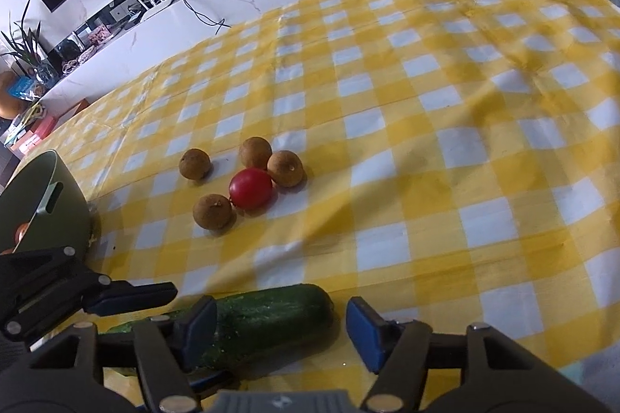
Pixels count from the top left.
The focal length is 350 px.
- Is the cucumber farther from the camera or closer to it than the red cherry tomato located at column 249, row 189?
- closer
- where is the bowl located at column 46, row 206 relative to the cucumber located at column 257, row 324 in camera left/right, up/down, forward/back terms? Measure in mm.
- left by 178 millimetres, up by 62 millimetres and forward by 75 millimetres
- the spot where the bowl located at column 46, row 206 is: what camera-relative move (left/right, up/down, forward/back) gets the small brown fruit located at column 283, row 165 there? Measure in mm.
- left by 191 millimetres, down by 26 millimetres and back by 0 millimetres
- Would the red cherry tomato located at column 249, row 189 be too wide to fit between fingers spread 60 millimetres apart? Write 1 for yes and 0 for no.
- 0
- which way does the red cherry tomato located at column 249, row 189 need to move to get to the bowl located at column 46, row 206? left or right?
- left
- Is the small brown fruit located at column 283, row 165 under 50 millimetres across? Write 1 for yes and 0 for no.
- 1
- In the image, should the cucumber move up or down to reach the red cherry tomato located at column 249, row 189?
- up
